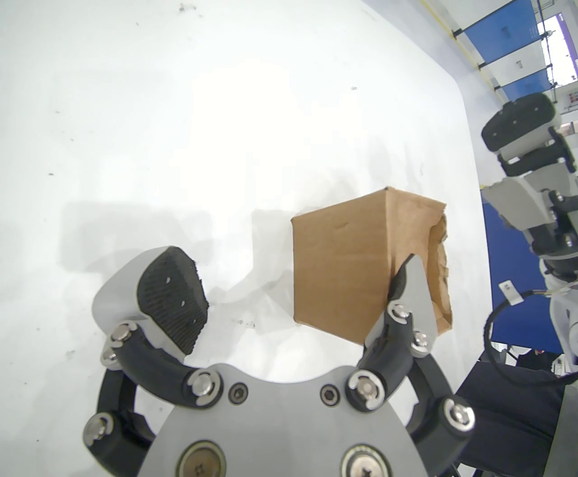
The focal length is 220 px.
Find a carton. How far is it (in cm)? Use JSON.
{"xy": [338, 266], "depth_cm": 12.6}
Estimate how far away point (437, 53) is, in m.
2.221
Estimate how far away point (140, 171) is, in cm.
11.7
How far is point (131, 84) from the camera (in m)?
0.116
